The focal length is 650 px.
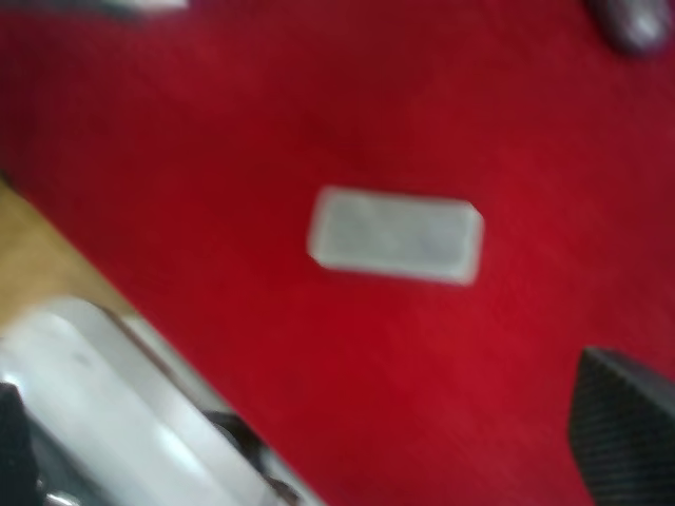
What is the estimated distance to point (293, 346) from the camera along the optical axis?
462 millimetres

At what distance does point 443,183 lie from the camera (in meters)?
0.471

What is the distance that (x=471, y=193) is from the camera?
467mm

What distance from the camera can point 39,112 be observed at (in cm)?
53.4

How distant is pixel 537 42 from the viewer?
483mm

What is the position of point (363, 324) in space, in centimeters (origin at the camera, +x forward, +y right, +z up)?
(45.9, 1.4, -4.1)

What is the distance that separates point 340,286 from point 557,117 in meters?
0.198

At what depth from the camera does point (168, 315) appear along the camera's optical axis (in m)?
0.481

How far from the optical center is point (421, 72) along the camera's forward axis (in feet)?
1.615

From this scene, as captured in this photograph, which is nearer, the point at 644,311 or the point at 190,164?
the point at 644,311

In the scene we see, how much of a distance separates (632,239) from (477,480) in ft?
0.633

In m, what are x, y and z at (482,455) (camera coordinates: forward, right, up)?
(0.429, 0.092, -0.125)

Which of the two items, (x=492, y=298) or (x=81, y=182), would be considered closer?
(x=492, y=298)

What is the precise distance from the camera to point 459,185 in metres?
0.470

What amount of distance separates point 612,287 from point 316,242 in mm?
204

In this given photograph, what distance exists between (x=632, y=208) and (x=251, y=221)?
0.271 metres

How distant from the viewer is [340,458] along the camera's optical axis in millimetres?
441

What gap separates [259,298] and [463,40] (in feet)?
0.813

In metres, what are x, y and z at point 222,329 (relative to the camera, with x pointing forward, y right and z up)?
(0.472, -0.089, -0.046)
